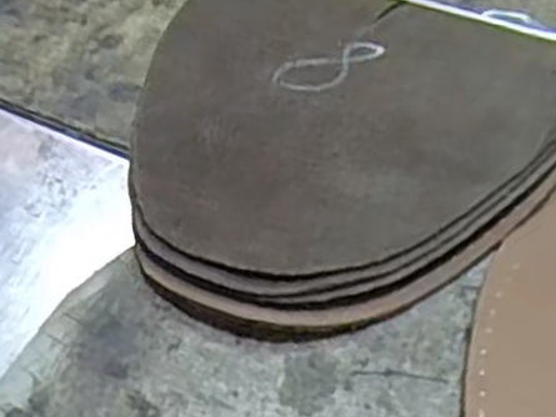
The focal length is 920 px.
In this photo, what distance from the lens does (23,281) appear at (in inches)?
16.91

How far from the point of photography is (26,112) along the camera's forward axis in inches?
19.94

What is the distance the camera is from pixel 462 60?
0.37 m

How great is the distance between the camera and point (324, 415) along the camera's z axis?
305 millimetres

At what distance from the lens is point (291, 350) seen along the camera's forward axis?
0.32 m

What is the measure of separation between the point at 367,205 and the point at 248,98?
6.8cm

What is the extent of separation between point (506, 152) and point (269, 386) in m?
0.12

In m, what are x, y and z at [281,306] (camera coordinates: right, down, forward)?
(0.001, 0.034, 0.321)

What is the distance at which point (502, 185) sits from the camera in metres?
0.34

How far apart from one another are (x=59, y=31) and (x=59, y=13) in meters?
0.02

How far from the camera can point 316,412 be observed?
305 mm

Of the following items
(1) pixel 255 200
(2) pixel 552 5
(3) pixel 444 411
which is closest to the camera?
(3) pixel 444 411

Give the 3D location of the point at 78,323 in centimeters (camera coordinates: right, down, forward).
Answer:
(-7.1, 4.1, 32.2)

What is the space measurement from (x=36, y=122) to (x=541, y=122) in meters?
0.27

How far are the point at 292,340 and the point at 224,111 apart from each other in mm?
95

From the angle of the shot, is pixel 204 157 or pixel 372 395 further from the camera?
pixel 204 157

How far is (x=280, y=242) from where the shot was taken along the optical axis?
0.32m

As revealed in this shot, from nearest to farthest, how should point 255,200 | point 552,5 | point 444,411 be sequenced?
point 444,411, point 255,200, point 552,5

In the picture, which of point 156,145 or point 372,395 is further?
point 156,145

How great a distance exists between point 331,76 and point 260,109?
3.2cm

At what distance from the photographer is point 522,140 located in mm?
346

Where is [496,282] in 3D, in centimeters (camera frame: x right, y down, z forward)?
(7.4, 2.5, 32.9)
